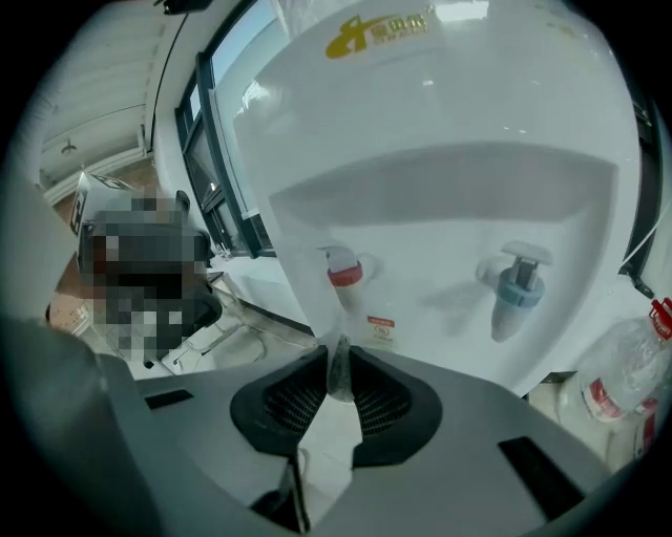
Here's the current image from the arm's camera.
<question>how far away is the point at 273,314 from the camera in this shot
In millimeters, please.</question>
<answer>1111</answer>
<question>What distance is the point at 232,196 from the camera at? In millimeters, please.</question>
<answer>1142</answer>
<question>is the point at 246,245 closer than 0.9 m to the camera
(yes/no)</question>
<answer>No.</answer>
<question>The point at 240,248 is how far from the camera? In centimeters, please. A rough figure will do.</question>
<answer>167</answer>
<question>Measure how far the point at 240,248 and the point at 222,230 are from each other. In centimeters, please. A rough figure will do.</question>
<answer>46</answer>
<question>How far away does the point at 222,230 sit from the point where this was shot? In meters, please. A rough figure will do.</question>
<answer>1.76</answer>
